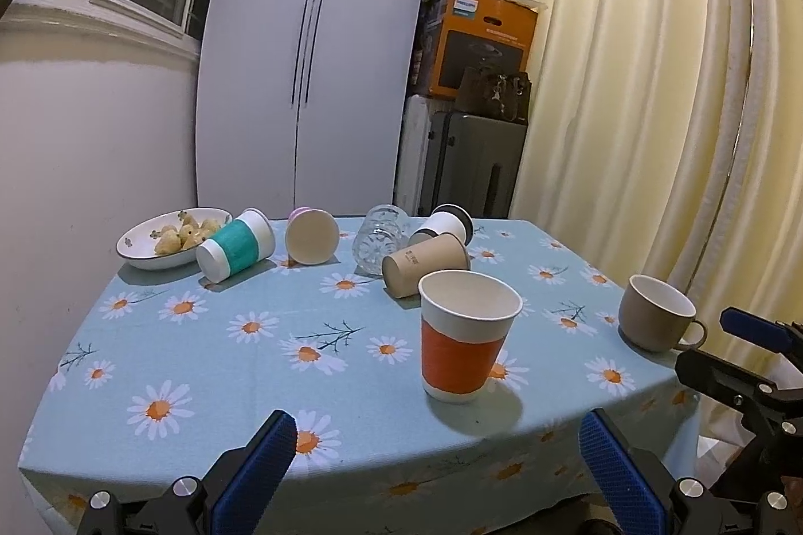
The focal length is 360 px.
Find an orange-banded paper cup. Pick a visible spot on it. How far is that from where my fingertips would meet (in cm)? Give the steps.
Where the fingertips would meet: pixel (439, 408), depth ~ 13.1 cm
Orange-banded paper cup: pixel (455, 360), depth ~ 25.7 cm
Forward = object depth - fingertip depth = 25.7 - 13.1 = 12.6 cm
Right of the fingertips ~ 1.2 cm
Down from the fingertips ~ -0.2 cm
Straight-line distance = sqrt(forward**2 + right**2 + down**2) = sqrt(12.6**2 + 1.2**2 + (-0.2)**2) = 12.7 cm
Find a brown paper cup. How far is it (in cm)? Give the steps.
Position in the image: (443, 251)
Opposite edges: (385, 281), (464, 247)
Apparent span = sqrt((464 - 385)**2 + (281 - 247)**2) = 86 px
True span ~ 10.2 cm
Distance = focal length * true span / apparent span = 360 * 10.2 / 86 = 42.7 cm
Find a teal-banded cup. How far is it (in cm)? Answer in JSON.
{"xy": [245, 241], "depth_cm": 38.3}
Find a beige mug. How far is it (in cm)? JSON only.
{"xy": [656, 313], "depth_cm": 35.6}
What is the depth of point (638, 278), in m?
0.41
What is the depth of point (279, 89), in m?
1.23
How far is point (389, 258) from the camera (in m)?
0.39
